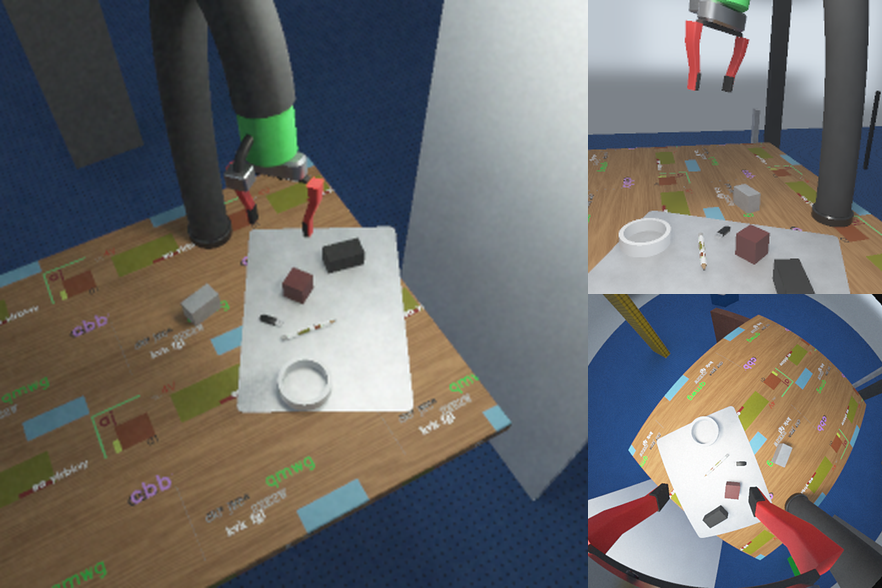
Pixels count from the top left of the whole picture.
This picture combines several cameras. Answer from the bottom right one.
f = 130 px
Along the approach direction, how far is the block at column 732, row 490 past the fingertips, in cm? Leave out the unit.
22.6
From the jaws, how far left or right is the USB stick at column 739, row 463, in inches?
2.6 to the right
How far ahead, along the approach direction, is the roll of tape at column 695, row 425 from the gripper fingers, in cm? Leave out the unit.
29.2
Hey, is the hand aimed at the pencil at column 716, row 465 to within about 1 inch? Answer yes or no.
no
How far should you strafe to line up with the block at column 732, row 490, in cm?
4.2 to the right
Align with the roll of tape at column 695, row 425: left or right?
left
